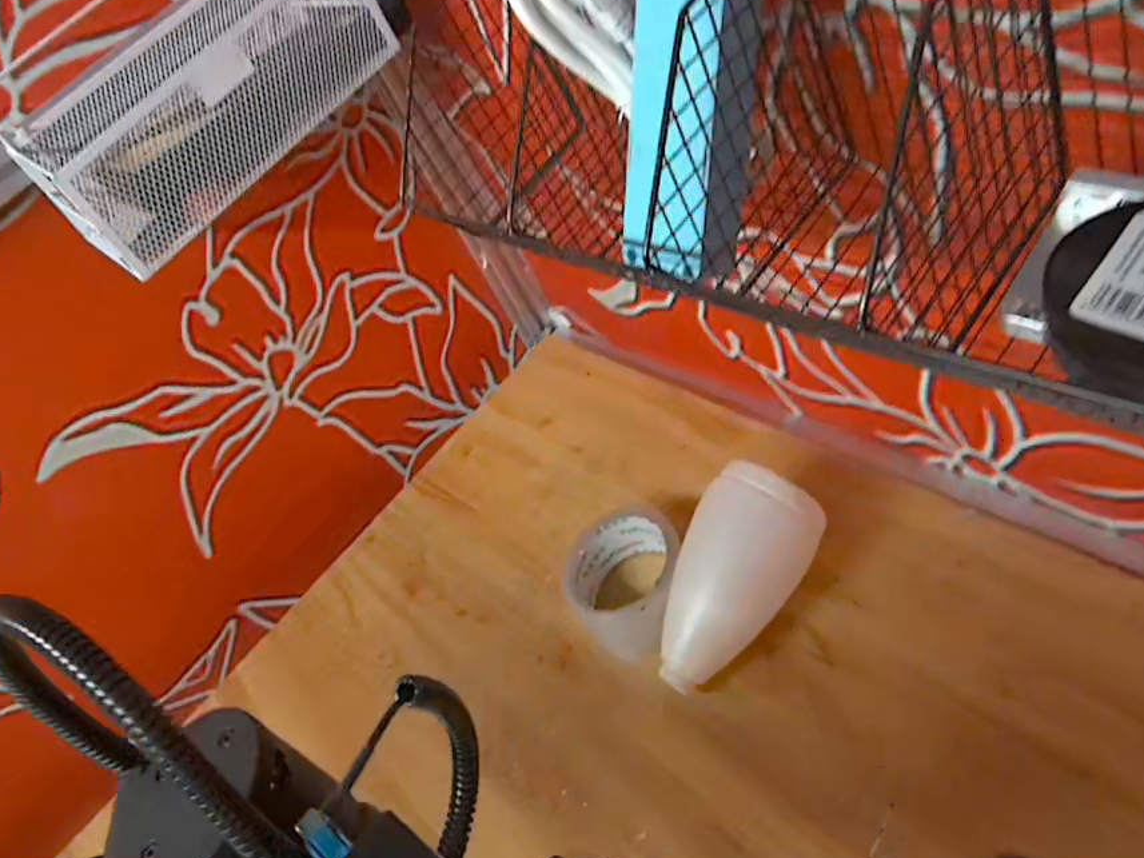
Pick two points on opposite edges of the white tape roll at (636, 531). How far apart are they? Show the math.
Physical size ≈ 10.1 cm
Opposite edges: (605, 647), (632, 508)
Size in pixels = √((632 - 605)² + (647 - 508)²) = 142 px
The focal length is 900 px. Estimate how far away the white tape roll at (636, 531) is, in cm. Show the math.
Distance from the camera = focal length × physical size / size in pixels = 900 × 10.1 / 142 = 64.0 cm
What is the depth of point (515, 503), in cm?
81.4
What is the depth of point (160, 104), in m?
0.58
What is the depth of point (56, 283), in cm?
71.2
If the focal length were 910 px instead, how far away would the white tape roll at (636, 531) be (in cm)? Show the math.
Distance from the camera = focal length × physical size / size in pixels = 910 × 10.1 / 142 = 64.7 cm
